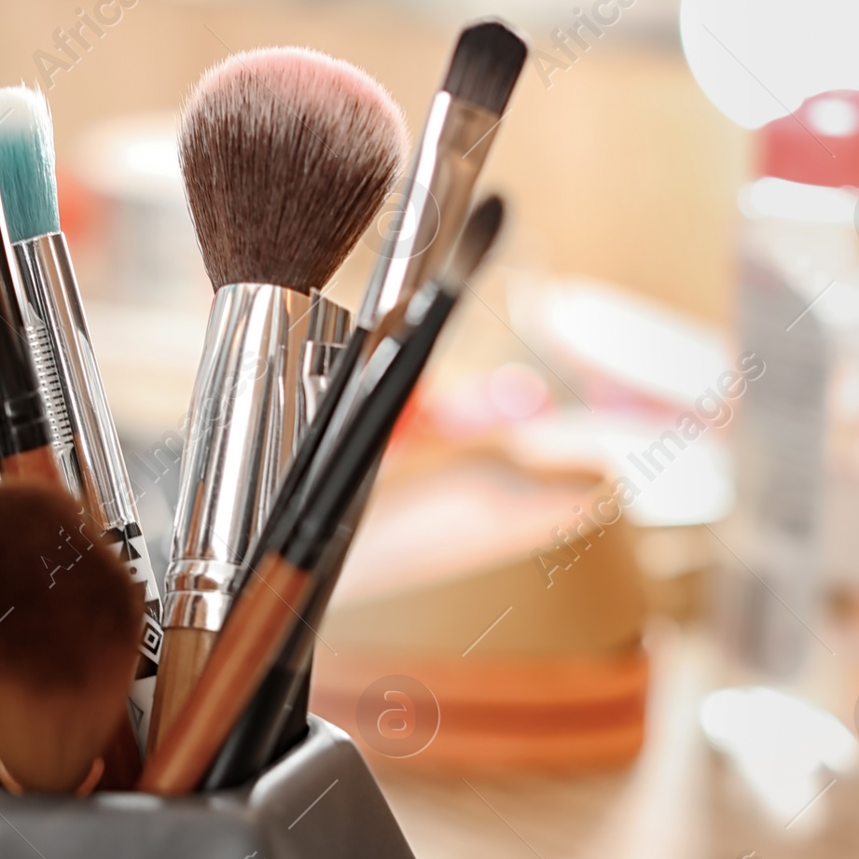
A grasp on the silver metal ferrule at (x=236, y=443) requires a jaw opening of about 1.5 cm.
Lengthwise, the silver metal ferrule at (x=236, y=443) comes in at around 5.2 cm.
